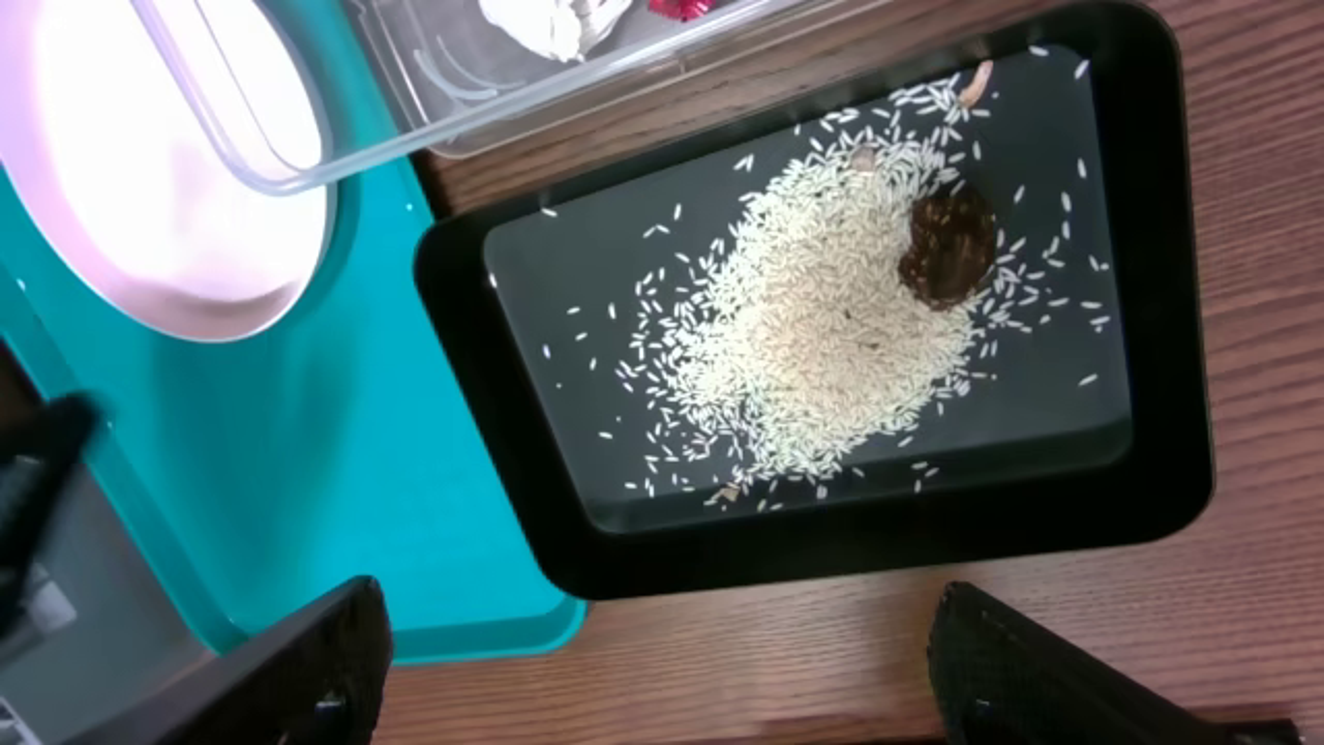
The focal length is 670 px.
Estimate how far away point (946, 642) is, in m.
0.090
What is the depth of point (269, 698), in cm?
6.8
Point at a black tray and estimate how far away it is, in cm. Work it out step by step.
Location: (1056, 454)
Endpoints: (502, 477), (1192, 245)
Size in the image = √((1192 - 502)² + (477 - 245)²) = 728 px
Actual size ≈ 27.5 cm
Depth = focal length · actual size / size in the image = 670 · 27.5 / 728 = 25.3 cm
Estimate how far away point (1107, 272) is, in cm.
24.8
